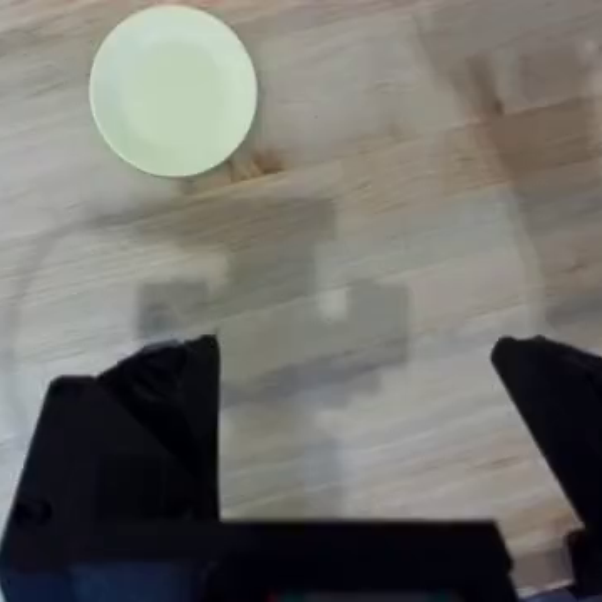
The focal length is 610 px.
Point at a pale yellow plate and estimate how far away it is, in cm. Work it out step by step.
Pixel: (174, 87)
Endpoints: (89, 92), (258, 92)
Size in pixels = 258 - 89 = 169 px
Physical size ~ 11.7 cm
Depth = focal length * physical size / size in pixels = 610 * 11.7 / 169 = 42.2 cm
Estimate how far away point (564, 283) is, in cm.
45.0
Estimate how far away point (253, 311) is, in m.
0.442
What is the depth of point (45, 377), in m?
0.439
